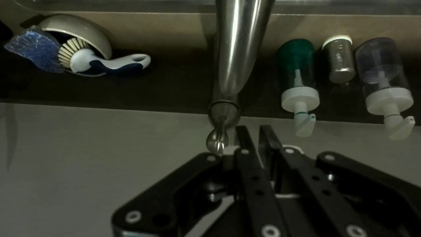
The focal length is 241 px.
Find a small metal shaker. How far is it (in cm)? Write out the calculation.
Position in the image: (340, 59)
Endpoints: (335, 35), (341, 83)
Span in pixels = sqrt((341 - 335)^2 + (83 - 35)^2) = 48 px
Physical span ≈ 8.1 cm
Depth = focal length * physical span / span in pixels = 241 * 8.1 / 48 = 40.7 cm
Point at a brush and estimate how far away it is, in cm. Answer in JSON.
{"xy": [108, 62], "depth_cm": 44.2}
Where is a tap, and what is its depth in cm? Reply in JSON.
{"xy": [241, 42], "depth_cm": 18.9}
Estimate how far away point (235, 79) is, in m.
0.222
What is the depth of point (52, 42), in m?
0.407
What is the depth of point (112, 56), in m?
0.472
